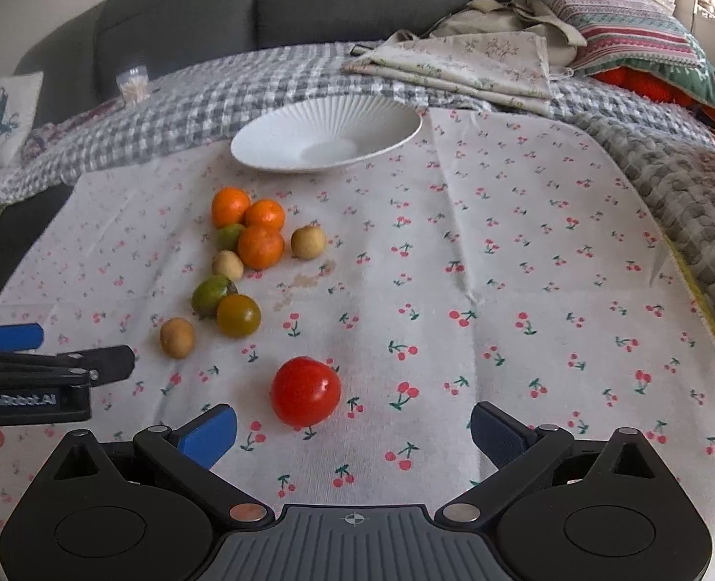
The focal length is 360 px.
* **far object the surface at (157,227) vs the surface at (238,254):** the surface at (157,227)
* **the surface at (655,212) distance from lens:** 26.6 centimetres
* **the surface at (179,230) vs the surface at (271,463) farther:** the surface at (179,230)
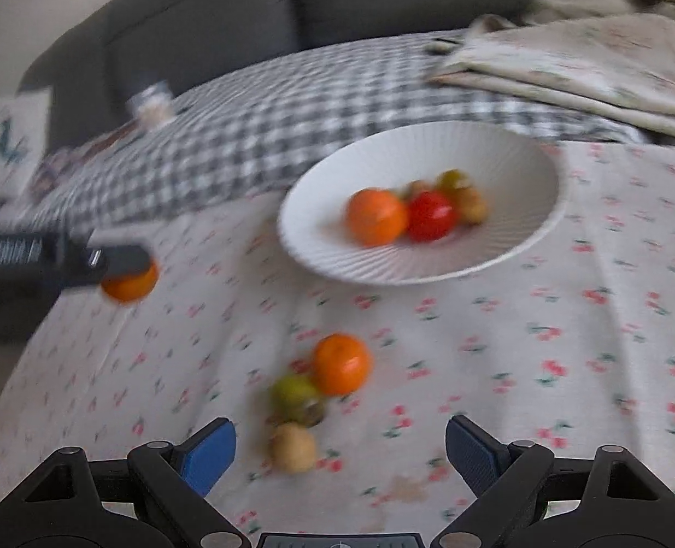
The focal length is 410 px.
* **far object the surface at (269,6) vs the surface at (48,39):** the surface at (48,39)
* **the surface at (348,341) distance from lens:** 22.6 centimetres
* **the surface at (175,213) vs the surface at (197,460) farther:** the surface at (175,213)
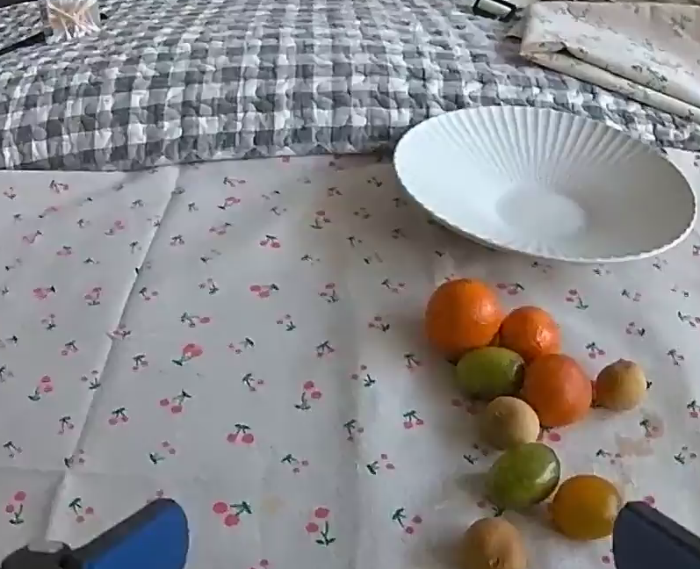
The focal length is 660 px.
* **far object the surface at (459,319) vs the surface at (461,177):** the surface at (461,177)
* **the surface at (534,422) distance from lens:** 29.8 centimetres
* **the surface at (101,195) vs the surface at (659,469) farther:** the surface at (101,195)
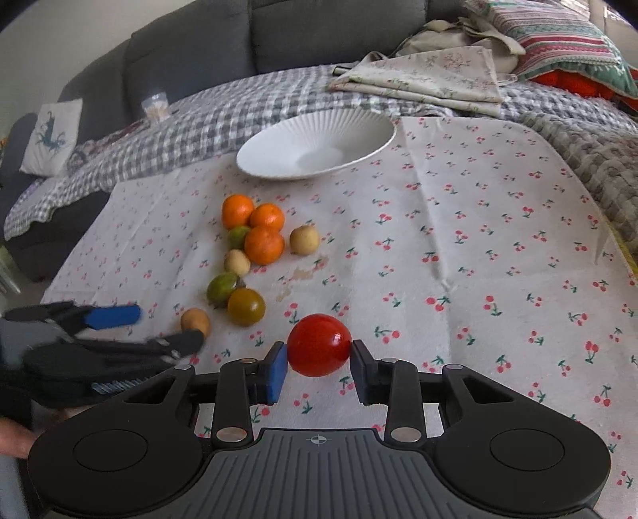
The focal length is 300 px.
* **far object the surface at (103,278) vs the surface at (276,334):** the surface at (103,278)
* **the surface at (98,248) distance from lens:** 39.0 centimetres
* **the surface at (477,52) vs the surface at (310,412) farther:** the surface at (477,52)
